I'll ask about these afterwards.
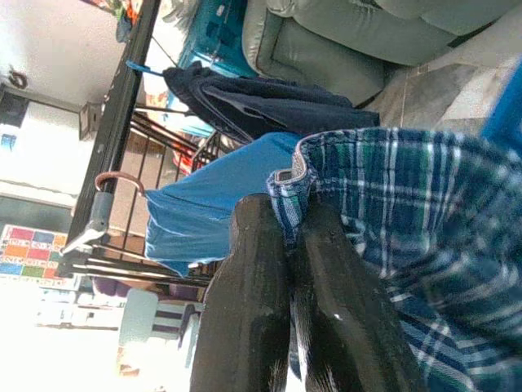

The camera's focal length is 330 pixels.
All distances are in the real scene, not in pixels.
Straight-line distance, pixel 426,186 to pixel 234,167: 400mm.
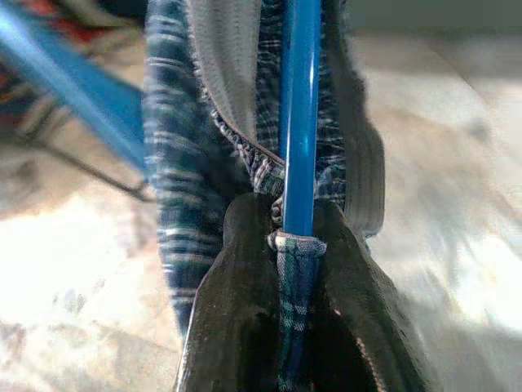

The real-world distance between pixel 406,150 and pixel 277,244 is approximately 832mm.
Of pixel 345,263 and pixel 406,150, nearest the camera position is pixel 345,263.
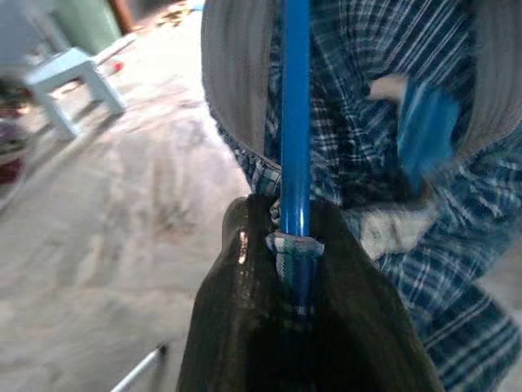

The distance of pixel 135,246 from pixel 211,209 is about 256mm.
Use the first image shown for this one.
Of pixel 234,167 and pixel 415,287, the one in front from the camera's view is pixel 415,287.
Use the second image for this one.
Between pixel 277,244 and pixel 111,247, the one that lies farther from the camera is pixel 111,247.
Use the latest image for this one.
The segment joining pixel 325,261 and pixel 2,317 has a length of 1168mm.
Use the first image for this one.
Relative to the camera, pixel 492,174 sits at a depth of 105mm.
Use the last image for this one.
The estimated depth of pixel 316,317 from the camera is 62mm.
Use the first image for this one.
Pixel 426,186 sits 106mm from the camera.
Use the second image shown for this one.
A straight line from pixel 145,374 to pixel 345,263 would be 917mm long.
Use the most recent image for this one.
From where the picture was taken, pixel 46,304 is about 922mm away.
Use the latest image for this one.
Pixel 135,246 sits 1007mm from the camera.
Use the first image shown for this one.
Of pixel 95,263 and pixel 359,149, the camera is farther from pixel 95,263.
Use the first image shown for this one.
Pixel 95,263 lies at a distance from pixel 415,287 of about 1087mm.
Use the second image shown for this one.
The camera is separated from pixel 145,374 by 814mm.
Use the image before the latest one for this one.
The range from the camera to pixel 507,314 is 607mm.
